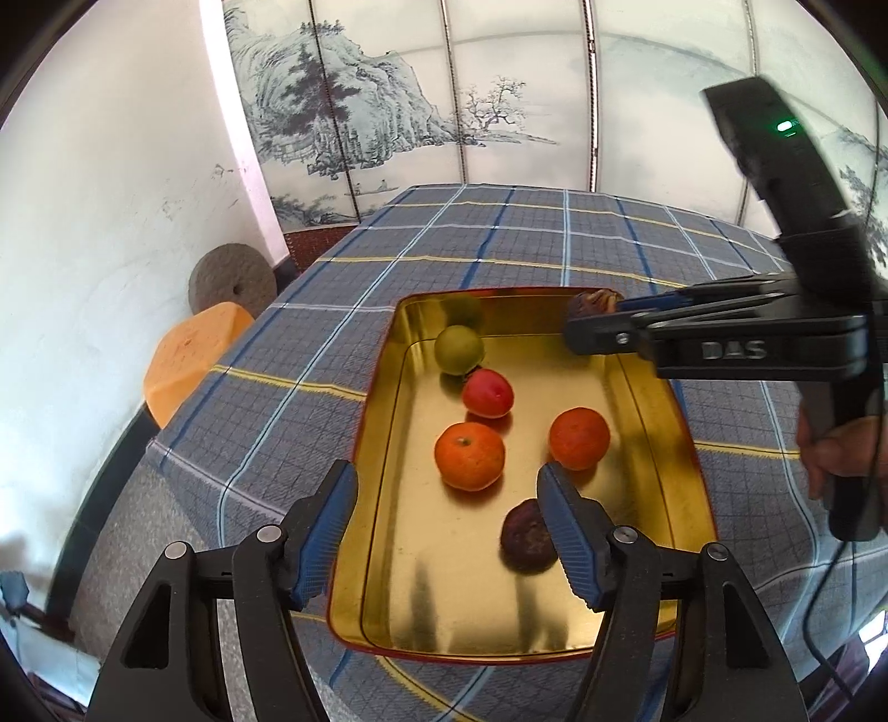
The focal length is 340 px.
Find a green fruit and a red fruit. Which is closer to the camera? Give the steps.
Green fruit: at (458, 344), depth: about 24.3 cm
Red fruit: at (488, 394), depth: about 21.6 cm
Comparison: 21.6 < 24.3
Closer to the camera: red fruit
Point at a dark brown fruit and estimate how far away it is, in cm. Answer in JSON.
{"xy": [528, 550], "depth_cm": 14.8}
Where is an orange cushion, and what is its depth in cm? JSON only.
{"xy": [189, 349], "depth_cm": 64.5}
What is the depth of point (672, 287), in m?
0.320
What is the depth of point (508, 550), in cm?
15.2
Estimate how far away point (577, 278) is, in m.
0.343
